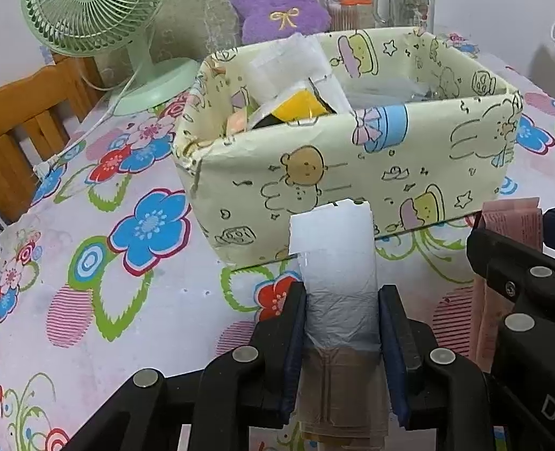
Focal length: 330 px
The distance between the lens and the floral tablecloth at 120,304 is 9 inches.
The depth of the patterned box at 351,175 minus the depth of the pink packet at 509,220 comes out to 2 inches.
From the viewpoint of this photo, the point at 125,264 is 10 inches away.
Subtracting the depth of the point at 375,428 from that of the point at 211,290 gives 5 inches.
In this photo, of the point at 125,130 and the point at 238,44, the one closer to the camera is the point at 125,130.
